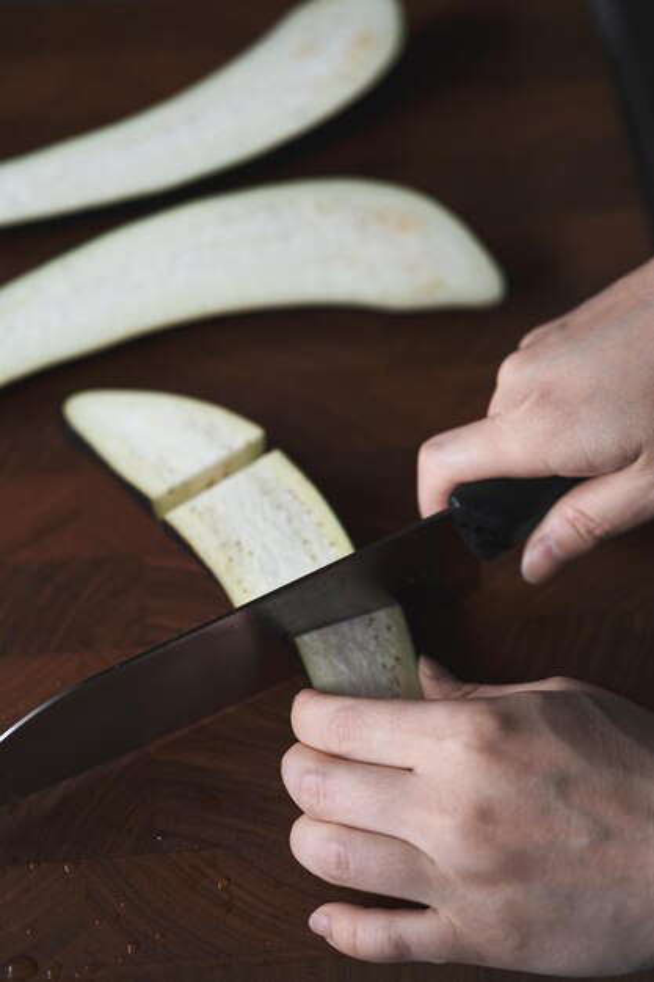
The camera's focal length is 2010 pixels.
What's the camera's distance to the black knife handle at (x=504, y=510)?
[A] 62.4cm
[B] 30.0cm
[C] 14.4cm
A
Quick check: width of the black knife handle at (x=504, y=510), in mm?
21mm
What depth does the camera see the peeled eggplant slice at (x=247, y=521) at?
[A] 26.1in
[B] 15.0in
A
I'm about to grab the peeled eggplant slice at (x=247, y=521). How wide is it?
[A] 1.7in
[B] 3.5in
A
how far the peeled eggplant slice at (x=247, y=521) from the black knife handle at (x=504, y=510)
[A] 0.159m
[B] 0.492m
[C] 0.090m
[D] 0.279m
C
